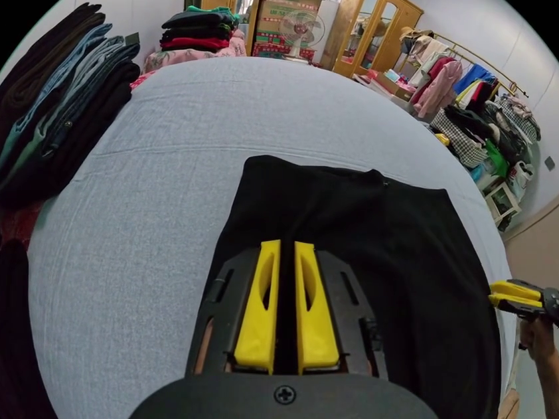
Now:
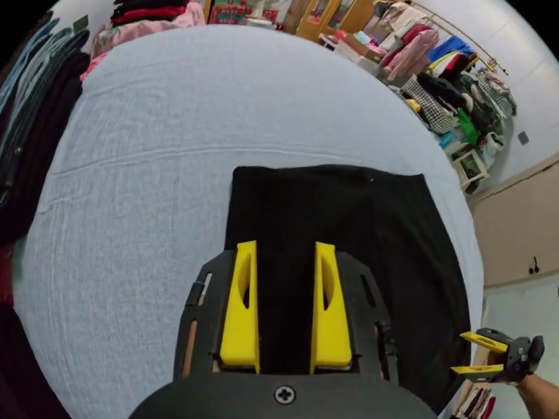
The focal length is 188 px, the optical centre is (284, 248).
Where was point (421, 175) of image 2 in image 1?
[444, 190]
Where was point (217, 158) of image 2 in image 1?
[233, 154]
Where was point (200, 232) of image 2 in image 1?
[204, 209]
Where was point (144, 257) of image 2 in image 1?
[149, 223]
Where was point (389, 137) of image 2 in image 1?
[410, 154]
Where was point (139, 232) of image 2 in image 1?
[151, 203]
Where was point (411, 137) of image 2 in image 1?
[434, 158]
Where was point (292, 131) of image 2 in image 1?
[308, 140]
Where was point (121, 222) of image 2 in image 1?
[140, 194]
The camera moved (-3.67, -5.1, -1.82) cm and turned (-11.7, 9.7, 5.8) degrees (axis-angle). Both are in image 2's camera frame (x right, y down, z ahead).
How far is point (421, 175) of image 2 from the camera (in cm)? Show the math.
In image 1: (444, 190)
Lens distortion: too large to triangulate
Estimated depth: about 32.9 cm
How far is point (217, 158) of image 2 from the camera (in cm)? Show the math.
In image 1: (233, 154)
Lens distortion: too large to triangulate
Estimated depth: about 20.1 cm
